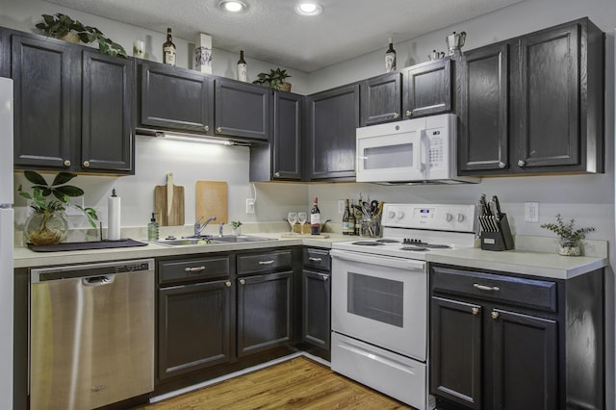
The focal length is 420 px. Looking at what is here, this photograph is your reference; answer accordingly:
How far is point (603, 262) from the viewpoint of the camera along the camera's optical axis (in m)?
2.22

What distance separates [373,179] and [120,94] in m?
1.79

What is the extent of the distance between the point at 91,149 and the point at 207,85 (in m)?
0.93

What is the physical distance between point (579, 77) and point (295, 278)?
219cm

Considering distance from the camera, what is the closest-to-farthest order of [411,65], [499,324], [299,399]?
[499,324]
[299,399]
[411,65]

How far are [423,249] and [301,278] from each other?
3.34 feet

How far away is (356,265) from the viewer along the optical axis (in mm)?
2777

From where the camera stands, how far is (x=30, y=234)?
2453 mm

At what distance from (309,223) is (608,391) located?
8.02 feet

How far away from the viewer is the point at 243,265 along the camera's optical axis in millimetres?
2889

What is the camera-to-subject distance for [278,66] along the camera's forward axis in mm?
3910

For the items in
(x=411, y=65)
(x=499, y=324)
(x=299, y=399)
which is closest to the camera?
(x=499, y=324)

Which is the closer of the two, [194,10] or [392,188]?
[194,10]

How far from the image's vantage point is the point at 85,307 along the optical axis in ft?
7.25

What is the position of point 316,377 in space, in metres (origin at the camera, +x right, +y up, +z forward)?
(0.06, -1.19, 2.87)

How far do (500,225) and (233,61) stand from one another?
8.12 feet

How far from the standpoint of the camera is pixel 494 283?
2.09 meters

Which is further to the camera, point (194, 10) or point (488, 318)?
point (194, 10)

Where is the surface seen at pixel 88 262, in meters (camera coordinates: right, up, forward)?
(-1.18, -0.31, 2.23)

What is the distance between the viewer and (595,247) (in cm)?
228

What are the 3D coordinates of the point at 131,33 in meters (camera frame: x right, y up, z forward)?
(-1.27, 1.23, 2.99)

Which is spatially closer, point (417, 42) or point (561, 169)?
point (561, 169)

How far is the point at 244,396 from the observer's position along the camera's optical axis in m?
2.60
